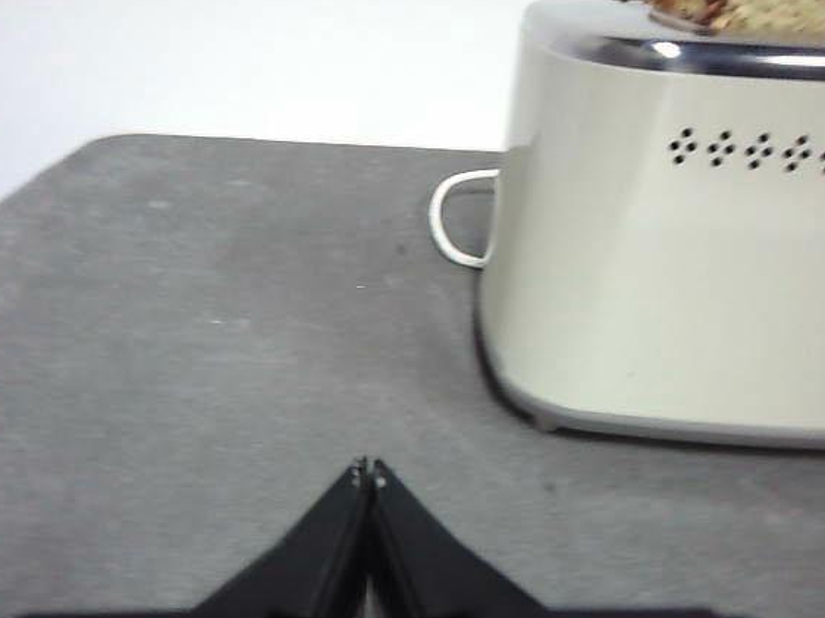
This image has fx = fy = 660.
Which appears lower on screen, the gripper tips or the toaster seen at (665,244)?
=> the gripper tips
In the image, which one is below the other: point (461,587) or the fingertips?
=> point (461,587)
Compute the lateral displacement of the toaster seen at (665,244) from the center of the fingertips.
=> 11.7 centimeters right
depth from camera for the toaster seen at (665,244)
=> 26.6 centimeters
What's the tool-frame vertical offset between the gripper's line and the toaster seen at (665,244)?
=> 1.6 centimeters up
